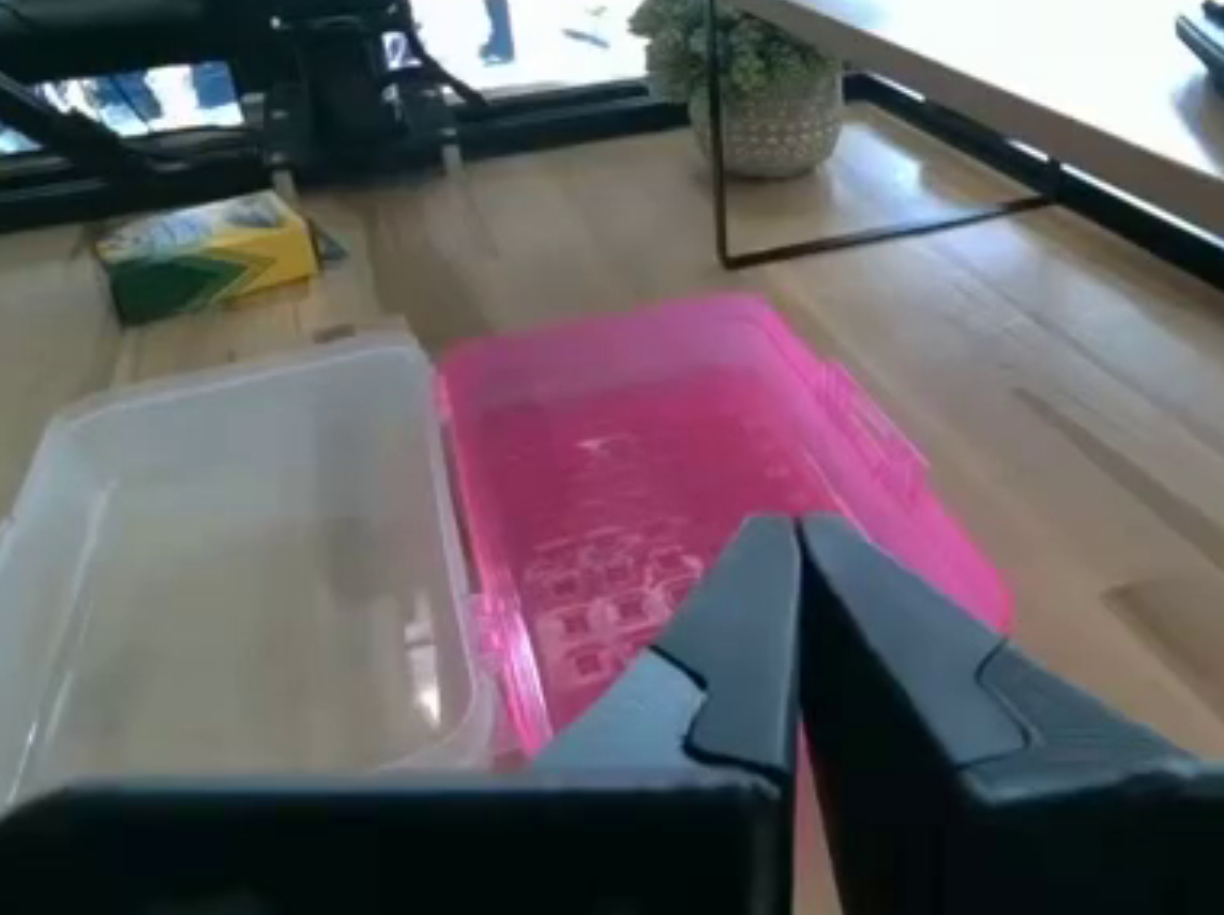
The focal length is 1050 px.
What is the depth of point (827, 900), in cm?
24.0
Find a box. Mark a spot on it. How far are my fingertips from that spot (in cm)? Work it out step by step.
Where the fingertips would meet: at (808, 559), depth ≈ 10.9 cm
Box: at (191, 258), depth ≈ 51.0 cm
Ahead = object depth − fingertip depth = 51.0 − 10.9 = 40.1 cm
Right of the fingertips ≈ -26.2 cm
Down from the fingertips ≈ -7.8 cm
Straight-line distance = √(ahead² + right² + down²) = √(40.1² + (-26.2)² + (-7.8)²) = 48.5 cm
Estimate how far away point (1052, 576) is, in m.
0.33
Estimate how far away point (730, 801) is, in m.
0.04
